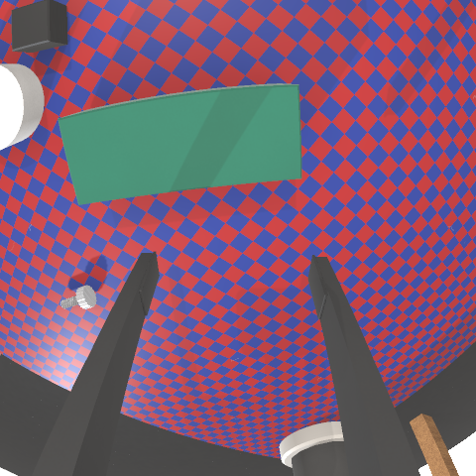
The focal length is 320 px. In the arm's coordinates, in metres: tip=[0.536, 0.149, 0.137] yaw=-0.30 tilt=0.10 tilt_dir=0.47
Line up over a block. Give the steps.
Block: pixel (39, 26)
Where the gripper would land: (229, 228)
Error right in the image ~ -0.086 m
Error up in the image ~ 0.111 m
Image right, in the arm's axes = (cos(yaw), sin(yaw)) = (cos(-0.30), sin(-0.30)) = (0.955, -0.296)
Image up, in the arm's axes = (-sin(yaw), cos(yaw)) = (0.296, 0.955)
Move = error right * image right + error up * image up = -0.086 * (0.955, -0.296) + 0.111 * (0.296, 0.955) = (-0.049, 0.131) m
Target = tip + move = (0.536, 0.149) + (-0.049, 0.131) = (0.487, 0.280) m
Distance to move = sqrt((-0.049)**2 + 0.131**2) = 0.140 m
Lined up before the move (within 0.02 m)? 0.140 >= 0.02, so no
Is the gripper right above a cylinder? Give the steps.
Cylinder: pixel (0, 105)
Where the gripper would land: (229, 228)
Error right in the image ~ -0.111 m
Error up in the image ~ 0.077 m
Image right, in the arm's axes = (cos(yaw), sin(yaw)) = (cos(-0.30), sin(-0.30)) = (0.955, -0.296)
Image up, in the arm's axes = (-sin(yaw), cos(yaw)) = (0.296, 0.955)
Move = error right * image right + error up * image up = -0.111 * (0.955, -0.296) + 0.077 * (0.296, 0.955) = (-0.083, 0.106) m
Target = tip + move = (0.536, 0.149) + (-0.083, 0.106) = (0.453, 0.255) m
Distance to move = sqrt((-0.083)**2 + 0.106**2) = 0.135 m
Lined up (within 0.02 m)? 0.135 >= 0.02, so no
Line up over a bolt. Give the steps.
Bolt: pixel (82, 298)
Where the gripper would land: (229, 228)
Error right in the image ~ -0.089 m
Error up in the image ~ -0.040 m
Image right, in the arm's axes = (cos(yaw), sin(yaw)) = (cos(-0.30), sin(-0.30)) = (0.955, -0.296)
Image up, in the arm's axes = (-sin(yaw), cos(yaw)) = (0.296, 0.955)
Move = error right * image right + error up * image up = -0.089 * (0.955, -0.296) + (-0.040) * (0.296, 0.955) = (-0.097, -0.012) m
Target = tip + move = (0.536, 0.149) + (-0.097, -0.012) = (0.439, 0.137) m
Distance to move = sqrt((-0.097)**2 + (-0.012)**2) = 0.098 m
Lined up before the move (within 0.02 m)? 0.098 >= 0.02, so no
